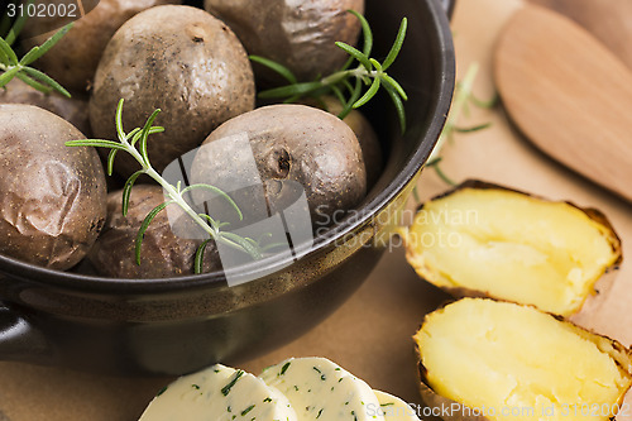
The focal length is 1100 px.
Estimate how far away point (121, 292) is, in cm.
31.6
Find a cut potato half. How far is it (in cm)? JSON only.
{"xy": [512, 247], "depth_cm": 41.8}
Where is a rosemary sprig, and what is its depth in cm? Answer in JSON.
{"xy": [170, 190], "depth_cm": 32.9}
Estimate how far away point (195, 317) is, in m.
0.333
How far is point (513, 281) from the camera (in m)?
0.409
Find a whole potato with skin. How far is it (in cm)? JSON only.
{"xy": [288, 157], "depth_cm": 34.1}
